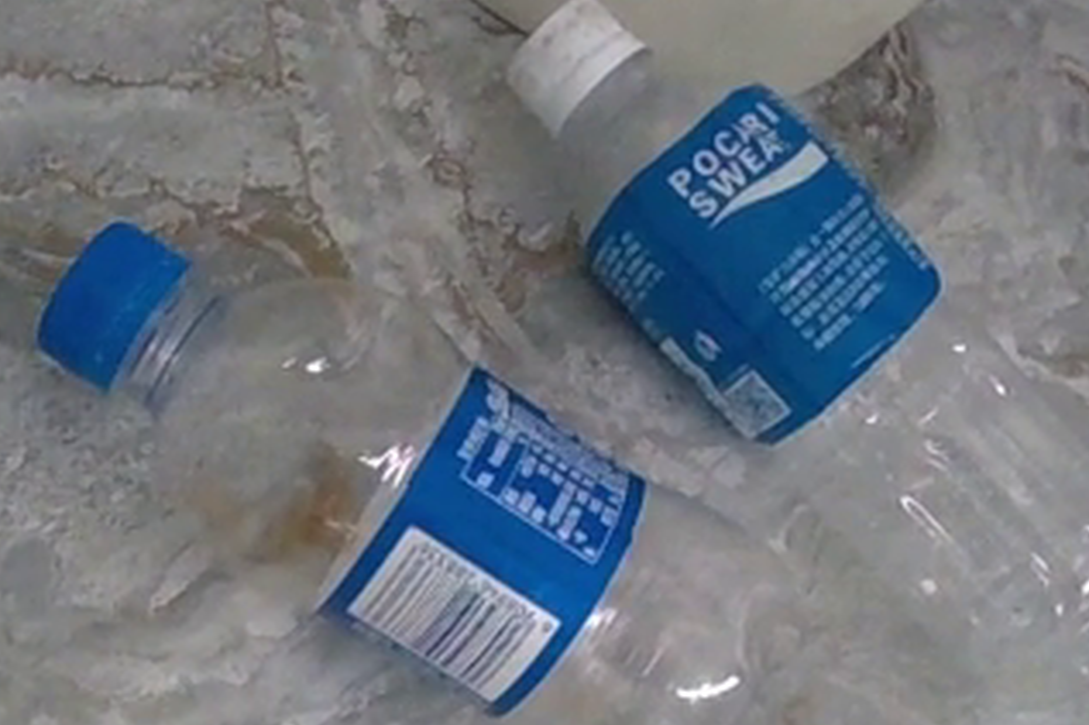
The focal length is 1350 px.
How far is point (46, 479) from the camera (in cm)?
26.8
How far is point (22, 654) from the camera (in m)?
0.253
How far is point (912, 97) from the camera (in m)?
0.451
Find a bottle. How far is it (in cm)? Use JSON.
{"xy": [743, 249], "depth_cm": 30.9}
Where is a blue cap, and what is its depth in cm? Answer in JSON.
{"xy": [118, 283], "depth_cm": 24.6}
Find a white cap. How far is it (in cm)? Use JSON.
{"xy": [575, 46], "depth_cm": 32.4}
